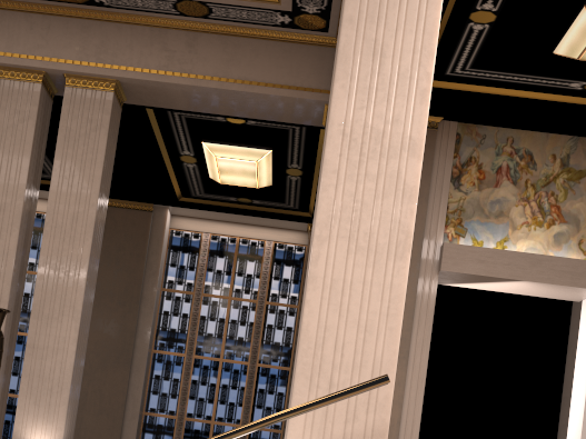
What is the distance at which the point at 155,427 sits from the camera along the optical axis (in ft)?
66.2

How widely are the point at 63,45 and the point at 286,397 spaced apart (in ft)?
30.4

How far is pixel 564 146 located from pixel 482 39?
9.22 ft

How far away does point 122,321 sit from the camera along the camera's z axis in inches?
789

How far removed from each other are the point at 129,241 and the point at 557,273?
9835 mm

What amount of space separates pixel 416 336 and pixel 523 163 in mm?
2807

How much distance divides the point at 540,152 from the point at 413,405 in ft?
12.8

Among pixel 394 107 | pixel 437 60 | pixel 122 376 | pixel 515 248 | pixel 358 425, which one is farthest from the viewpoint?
pixel 122 376

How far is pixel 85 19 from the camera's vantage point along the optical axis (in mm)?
14205

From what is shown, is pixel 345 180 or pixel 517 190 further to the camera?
pixel 517 190

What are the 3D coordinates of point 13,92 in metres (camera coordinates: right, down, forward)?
(-3.93, -1.77, 14.11)

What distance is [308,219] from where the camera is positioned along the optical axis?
67.1 ft

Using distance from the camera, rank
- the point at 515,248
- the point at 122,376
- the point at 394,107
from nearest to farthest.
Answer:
the point at 394,107 < the point at 515,248 < the point at 122,376

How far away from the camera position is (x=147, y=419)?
796 inches

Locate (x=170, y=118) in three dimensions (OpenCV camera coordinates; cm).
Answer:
(-194, -157, 1588)

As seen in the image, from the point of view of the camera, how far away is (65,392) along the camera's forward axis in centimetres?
1308

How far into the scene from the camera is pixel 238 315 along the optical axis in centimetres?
2079

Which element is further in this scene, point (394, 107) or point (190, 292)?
point (190, 292)

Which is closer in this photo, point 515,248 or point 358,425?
point 358,425

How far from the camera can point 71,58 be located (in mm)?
14059

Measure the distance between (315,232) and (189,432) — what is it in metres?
14.0

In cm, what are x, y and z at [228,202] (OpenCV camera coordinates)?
(-132, -33, 2039)

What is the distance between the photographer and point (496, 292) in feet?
69.1
